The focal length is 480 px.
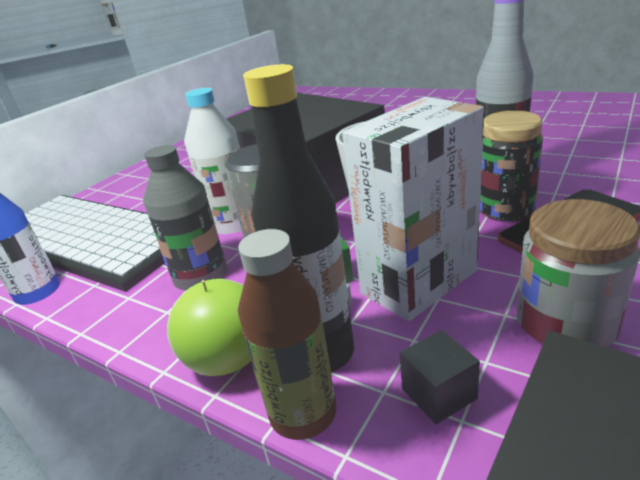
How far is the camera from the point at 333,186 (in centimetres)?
62.1

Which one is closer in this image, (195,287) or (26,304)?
(195,287)

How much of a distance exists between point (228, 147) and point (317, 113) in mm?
153

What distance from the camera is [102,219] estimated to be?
0.649 meters

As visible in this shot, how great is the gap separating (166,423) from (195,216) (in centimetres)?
78.7

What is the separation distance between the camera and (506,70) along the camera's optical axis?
517 mm

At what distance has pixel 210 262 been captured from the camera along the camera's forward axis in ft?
1.648

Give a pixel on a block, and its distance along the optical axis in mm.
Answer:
(439, 376), 321 mm

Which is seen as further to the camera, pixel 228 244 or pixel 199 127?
pixel 228 244

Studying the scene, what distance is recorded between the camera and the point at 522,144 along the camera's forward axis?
19.28 inches

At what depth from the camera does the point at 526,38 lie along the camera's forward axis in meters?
2.438

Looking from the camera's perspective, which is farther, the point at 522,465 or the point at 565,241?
the point at 565,241

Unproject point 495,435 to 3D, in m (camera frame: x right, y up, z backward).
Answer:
(0.117, -0.130, -0.321)

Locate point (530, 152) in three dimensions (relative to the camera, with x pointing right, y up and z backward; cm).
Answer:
(21.5, 8.9, -49.3)

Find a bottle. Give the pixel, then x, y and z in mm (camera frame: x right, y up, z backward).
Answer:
(285,338), at (-21, -59, -289)

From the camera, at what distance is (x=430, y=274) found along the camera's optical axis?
42.0 cm

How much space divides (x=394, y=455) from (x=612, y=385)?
5.80 inches

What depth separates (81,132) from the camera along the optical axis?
2.619 feet

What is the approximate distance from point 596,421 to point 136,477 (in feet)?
3.346
